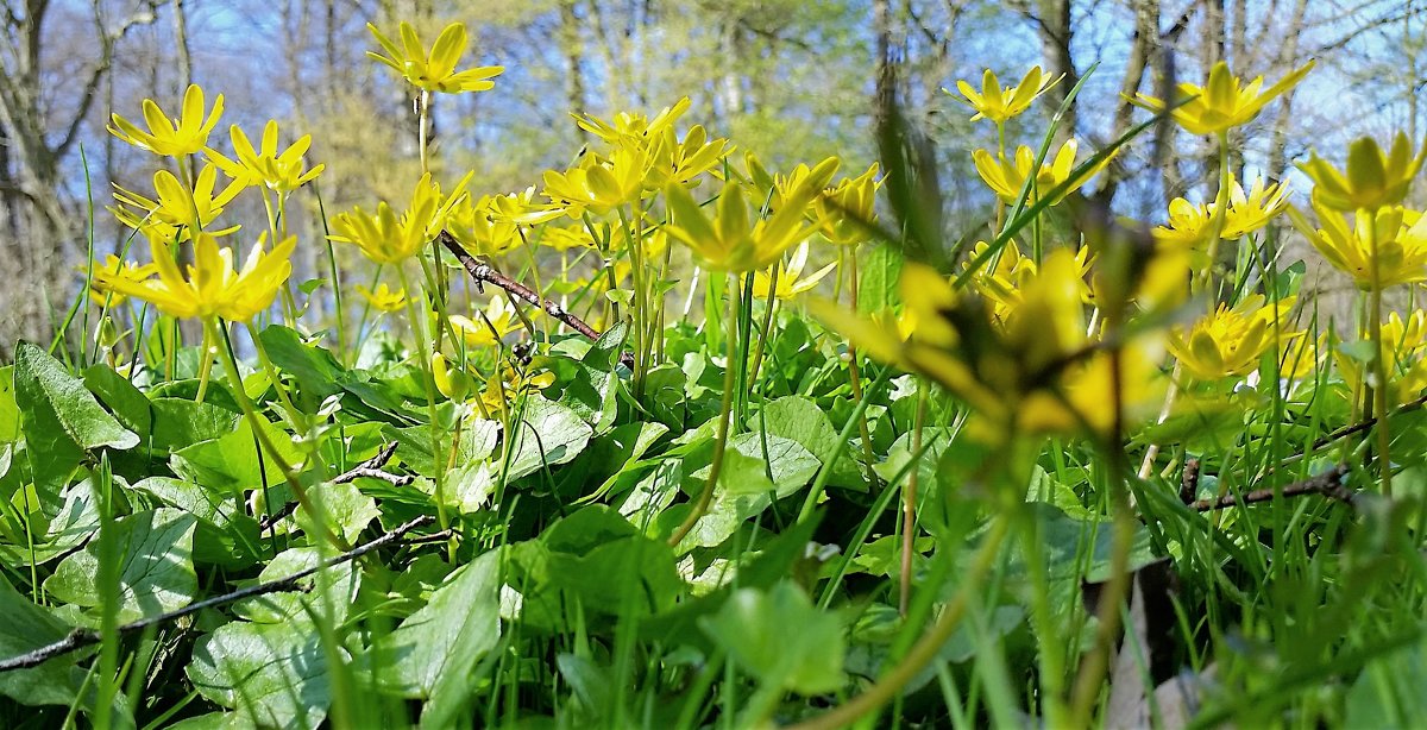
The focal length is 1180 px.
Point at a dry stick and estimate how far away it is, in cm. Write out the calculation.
Position in the image: (521, 291)
Opposite edges: (437, 240), (633, 359)
Apparent size = √((633 − 437)² + (359 − 240)²) = 229 px
True size ≈ 6.2 cm
Depth = focal length × true size ÷ apparent size = 1180 × 6.2 ÷ 229 = 31.9 cm
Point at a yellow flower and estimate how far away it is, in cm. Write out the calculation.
Position in the image: (1012, 352)
Opposite edges: (815, 304), (1155, 386)
Apparent size = √((1155 − 815)² + (386 − 304)²) = 350 px
True size ≈ 3.5 cm
Depth = focal length × true size ÷ apparent size = 1180 × 3.5 ÷ 350 = 11.8 cm
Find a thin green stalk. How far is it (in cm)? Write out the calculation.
Position in the image: (431, 402)
Opposite edges: (400, 265), (451, 559)
Apparent size = √((451 − 400)² + (559 − 265)²) = 298 px
True size ≈ 5.5 cm
Depth = focal length × true size ÷ apparent size = 1180 × 5.5 ÷ 298 = 21.8 cm
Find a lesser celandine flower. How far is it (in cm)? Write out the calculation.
Position in the image: (1221, 100)
Opposite edges: (1132, 102), (1312, 67)
Apparent size = √((1312 − 1132)² + (102 − 67)²) = 183 px
True size ≈ 3.3 cm
Depth = focal length × true size ÷ apparent size = 1180 × 3.3 ÷ 183 = 21.3 cm
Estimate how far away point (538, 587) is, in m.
0.195
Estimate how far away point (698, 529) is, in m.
0.225
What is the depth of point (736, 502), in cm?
22.5
